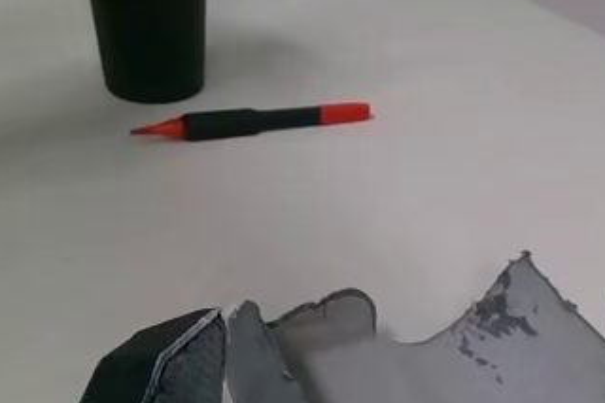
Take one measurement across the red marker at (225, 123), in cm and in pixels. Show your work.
Real size ≈ 13.5 cm
Edges: (131, 132), (368, 112)
Size in the image = √((368 - 131)² + (132 - 112)²) = 238 px
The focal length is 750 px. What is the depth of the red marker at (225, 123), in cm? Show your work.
Depth = focal length · real size / size in the image = 750 · 13.5 / 238 = 42.5 cm
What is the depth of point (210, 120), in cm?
39.8
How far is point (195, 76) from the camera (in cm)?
44.1
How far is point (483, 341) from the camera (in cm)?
27.2
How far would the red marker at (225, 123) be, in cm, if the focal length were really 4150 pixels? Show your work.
Depth = focal length · real size / size in the image = 4150 · 13.5 / 238 = 235.4 cm
